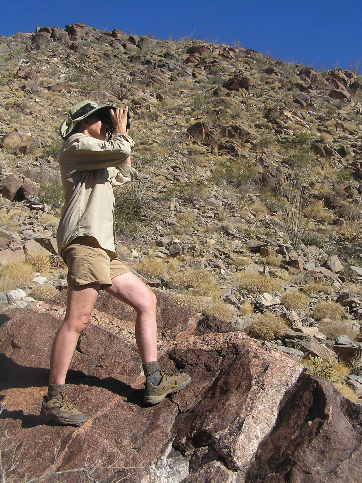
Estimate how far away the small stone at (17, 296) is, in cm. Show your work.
Edge pixels: (7, 297), (25, 292)
Real size ≈ 22.8 cm
Apparent size = √((25 - 7)² + (297 - 292)²) = 19 px
Focal length ≈ 340 px
Depth = focal length · real size / apparent size = 340 · 22.8 / 19 = 408.0 cm
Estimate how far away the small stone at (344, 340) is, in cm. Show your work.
Edge pixels: (334, 341), (352, 341)
Real size ≈ 20.7 cm
Apparent size = 352 - 334 = 18 px
Depth = focal length · real size / apparent size = 340 · 20.7 / 18 = 391.0 cm
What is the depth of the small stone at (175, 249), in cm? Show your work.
Edge pixels: (172, 243), (178, 255)
Real size ≈ 27.8 cm
Apparent size = √((178 - 172)² + (255 - 243)²) = 13 px
Depth = focal length · real size / apparent size = 340 · 27.8 / 13 = 727.1 cm
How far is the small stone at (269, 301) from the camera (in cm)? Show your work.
Edge pixels: (256, 305), (278, 298)
Real size ≈ 32.7 cm
Apparent size = √((278 - 256)² + (305 - 298)²) = 23 px
Depth = focal length · real size / apparent size = 340 · 32.7 / 23 = 483.4 cm
